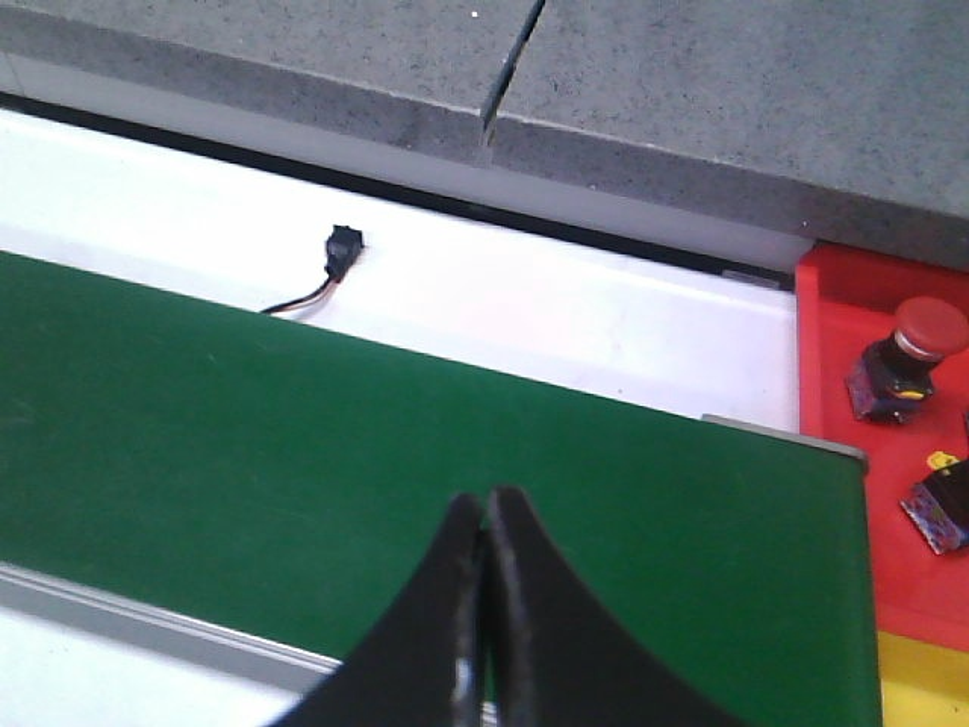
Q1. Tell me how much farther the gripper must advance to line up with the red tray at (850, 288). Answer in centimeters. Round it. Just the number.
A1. 38

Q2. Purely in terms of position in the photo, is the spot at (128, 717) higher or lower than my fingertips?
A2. Lower.

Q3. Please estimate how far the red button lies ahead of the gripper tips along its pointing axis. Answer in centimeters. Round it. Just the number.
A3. 28

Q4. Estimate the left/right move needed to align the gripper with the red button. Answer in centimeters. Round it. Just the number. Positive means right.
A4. 23

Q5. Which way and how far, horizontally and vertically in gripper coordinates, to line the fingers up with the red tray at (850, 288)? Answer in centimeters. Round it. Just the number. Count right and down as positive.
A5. 24, 7

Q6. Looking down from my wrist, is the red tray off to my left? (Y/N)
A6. N.

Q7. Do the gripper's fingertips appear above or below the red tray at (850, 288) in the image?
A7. Below.

